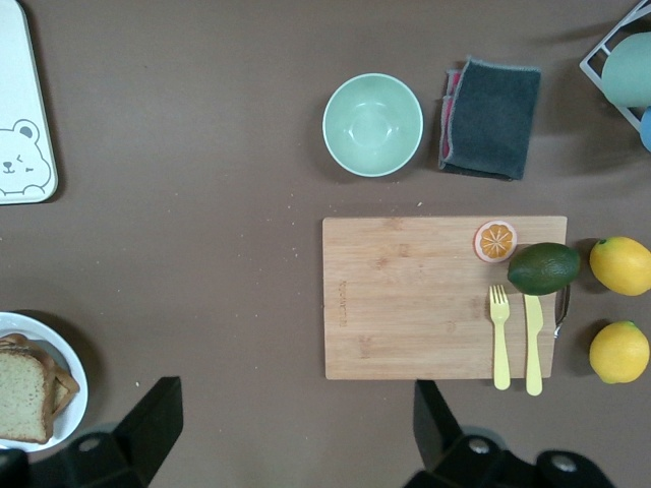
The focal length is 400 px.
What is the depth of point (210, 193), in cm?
54.5
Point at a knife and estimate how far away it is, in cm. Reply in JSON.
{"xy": [532, 304], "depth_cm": 54.3}
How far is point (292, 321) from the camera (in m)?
0.58
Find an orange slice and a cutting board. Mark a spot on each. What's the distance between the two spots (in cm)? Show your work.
Orange slice: pixel (495, 238), depth ≈ 52.6 cm
Cutting board: pixel (408, 317), depth ≈ 55.5 cm
Gap across the image ≈ 15.8 cm
Depth gap = 55.5 - 52.6 = 2.9 cm
Total distance = √(gap across the image² + depth gap²) = √(15.8² + 2.9²) = 16.1 cm
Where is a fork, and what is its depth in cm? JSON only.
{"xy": [500, 312], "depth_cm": 53.8}
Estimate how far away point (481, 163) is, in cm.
49.4
